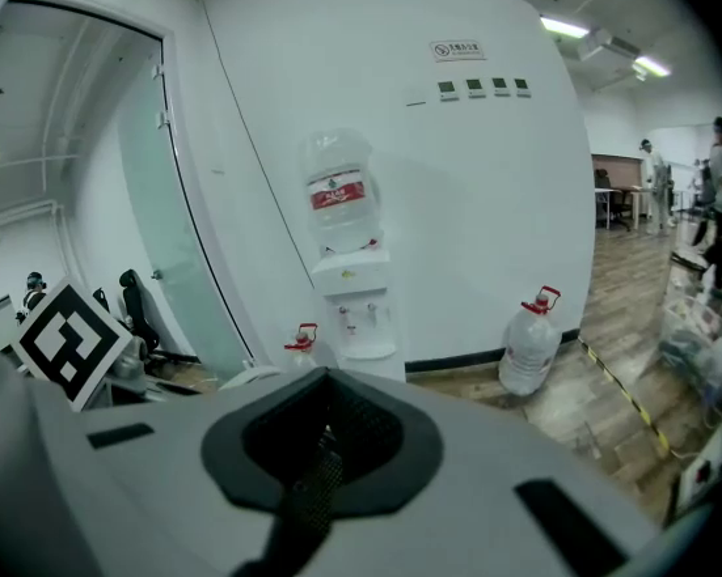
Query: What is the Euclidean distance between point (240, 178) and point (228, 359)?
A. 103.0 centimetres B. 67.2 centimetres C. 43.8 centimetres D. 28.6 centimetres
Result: A.
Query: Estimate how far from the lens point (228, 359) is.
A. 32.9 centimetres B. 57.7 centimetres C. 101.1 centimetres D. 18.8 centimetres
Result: C.
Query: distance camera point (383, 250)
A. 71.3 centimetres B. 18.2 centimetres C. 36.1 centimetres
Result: A.
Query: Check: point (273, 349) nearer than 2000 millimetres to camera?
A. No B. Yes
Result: B.
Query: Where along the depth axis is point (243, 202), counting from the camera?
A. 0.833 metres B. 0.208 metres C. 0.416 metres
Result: A.
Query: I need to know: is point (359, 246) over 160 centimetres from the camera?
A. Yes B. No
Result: B.
